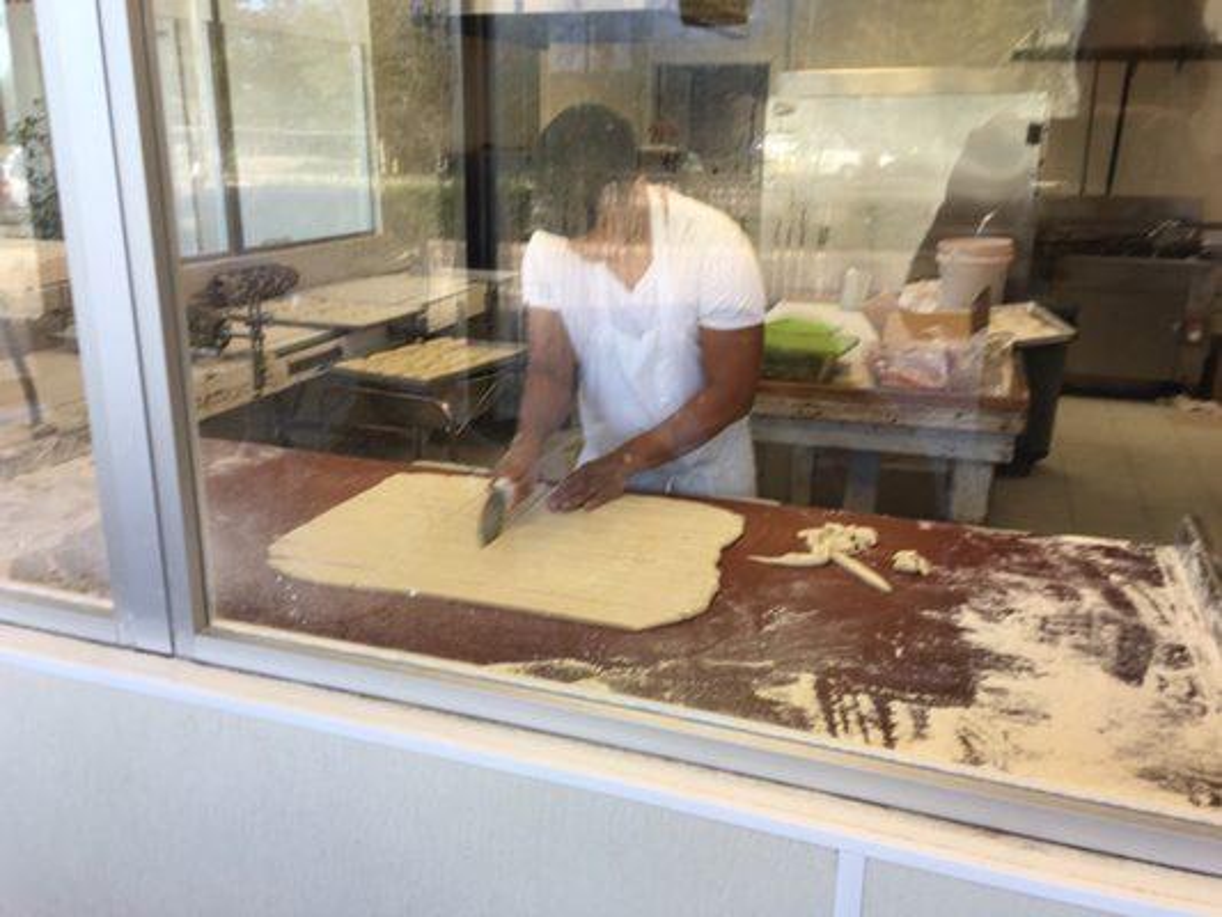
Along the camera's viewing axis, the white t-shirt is three hundred eighteen centimetres out.
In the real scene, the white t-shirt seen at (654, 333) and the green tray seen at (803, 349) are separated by seventy-three centimetres, point to point.
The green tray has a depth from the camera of three hundred seventy-nine centimetres.
